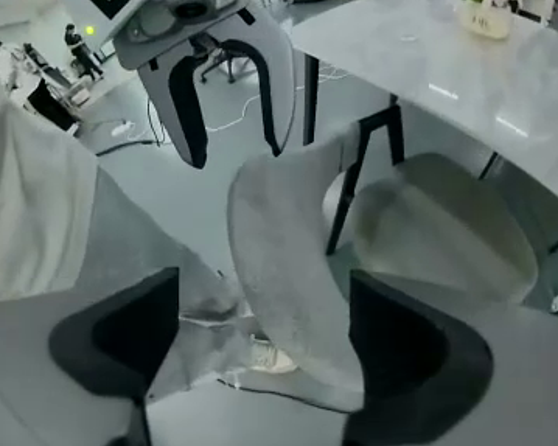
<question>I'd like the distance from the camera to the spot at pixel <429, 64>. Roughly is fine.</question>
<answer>~33 centimeters</answer>
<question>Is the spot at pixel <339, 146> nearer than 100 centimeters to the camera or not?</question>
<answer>yep</answer>
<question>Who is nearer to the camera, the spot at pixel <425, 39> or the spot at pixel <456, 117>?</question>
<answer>the spot at pixel <456, 117></answer>
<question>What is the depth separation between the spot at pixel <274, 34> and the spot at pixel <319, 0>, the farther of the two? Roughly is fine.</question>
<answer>~246 centimeters</answer>
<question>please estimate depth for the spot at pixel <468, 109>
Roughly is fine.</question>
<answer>~27 centimeters</answer>
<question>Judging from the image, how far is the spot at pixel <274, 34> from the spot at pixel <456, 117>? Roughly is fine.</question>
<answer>~29 centimeters</answer>
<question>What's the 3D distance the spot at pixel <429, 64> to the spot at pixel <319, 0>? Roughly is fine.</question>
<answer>~386 centimeters</answer>
